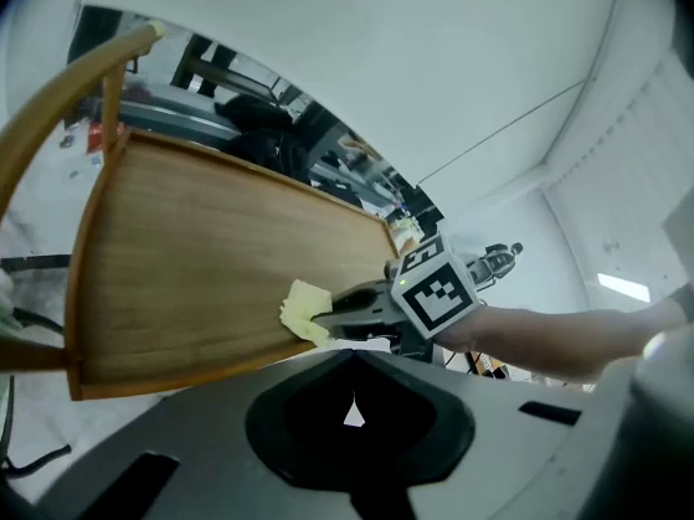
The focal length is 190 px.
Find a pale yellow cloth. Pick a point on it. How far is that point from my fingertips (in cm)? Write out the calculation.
Where the fingertips would meet: at (360, 348), depth ≈ 11.0 cm
Pale yellow cloth: at (304, 302), depth ≈ 23.9 cm
Forward = object depth - fingertip depth = 23.9 - 11.0 = 12.9 cm
Right of the fingertips ≈ -6.5 cm
Down from the fingertips ≈ -0.1 cm
Straight-line distance = √(forward² + right² + down²) = √(12.9² + (-6.5)² + (-0.1)²) = 14.4 cm
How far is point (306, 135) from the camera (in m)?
0.743
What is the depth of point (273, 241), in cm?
26.5
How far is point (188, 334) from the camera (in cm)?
14.1
